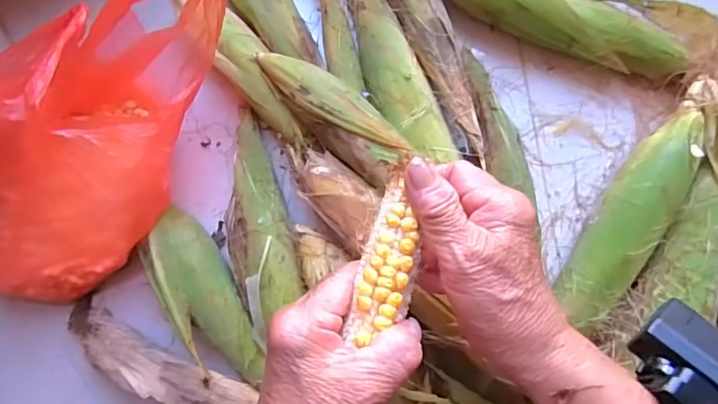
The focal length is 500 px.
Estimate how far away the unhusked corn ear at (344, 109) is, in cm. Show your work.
Opposite edges: (259, 65), (412, 146)
Actual size ≈ 13.6 cm
Size in pixels = √((412 - 259)² + (146 - 65)²) = 173 px
Depth = focal length × actual size / size in pixels = 500 × 13.6 / 173 = 39.3 cm
